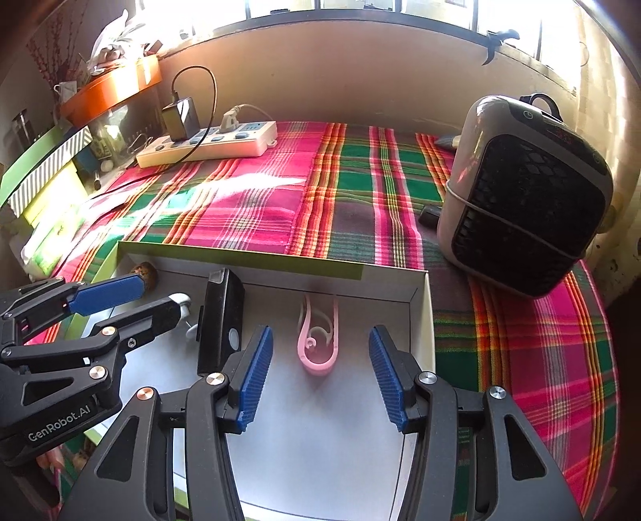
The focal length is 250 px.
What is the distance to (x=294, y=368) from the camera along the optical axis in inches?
5.28

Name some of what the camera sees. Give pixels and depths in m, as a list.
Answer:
- pink clip (318, 341): 0.130 m

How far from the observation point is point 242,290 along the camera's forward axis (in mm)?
156

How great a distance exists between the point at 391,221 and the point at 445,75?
1.111 feet

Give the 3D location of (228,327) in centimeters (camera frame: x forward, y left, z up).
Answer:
(12.7, 5.0, -3.2)

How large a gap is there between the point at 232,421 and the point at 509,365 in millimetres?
171

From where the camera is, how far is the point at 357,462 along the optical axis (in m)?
0.10

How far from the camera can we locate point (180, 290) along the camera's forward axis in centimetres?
16.8

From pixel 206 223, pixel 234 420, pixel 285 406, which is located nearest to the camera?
pixel 234 420

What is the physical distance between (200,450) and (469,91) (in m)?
0.52

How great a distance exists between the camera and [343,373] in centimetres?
13.1

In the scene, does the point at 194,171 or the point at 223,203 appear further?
the point at 194,171

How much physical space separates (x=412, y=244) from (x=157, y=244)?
19.7 cm

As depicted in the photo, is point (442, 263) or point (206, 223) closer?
point (442, 263)

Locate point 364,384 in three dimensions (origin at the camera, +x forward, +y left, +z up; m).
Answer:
(0.127, -0.026, -0.065)

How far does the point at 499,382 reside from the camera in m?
0.12

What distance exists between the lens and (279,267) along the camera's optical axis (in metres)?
0.15

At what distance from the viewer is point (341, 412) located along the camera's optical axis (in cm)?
11.8
